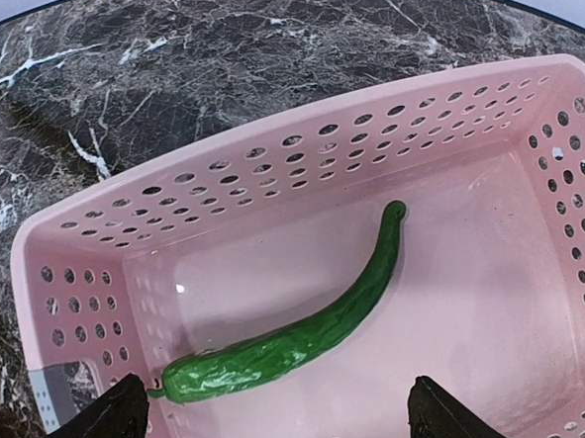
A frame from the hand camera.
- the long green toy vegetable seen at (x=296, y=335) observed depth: 15.5 cm
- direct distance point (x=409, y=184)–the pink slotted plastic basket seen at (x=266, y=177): 9.0 cm
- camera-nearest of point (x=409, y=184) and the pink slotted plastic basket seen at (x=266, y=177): the pink slotted plastic basket seen at (x=266, y=177)
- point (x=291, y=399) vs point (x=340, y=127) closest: point (x=340, y=127)
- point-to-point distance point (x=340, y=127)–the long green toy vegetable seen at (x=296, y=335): 9.6 cm
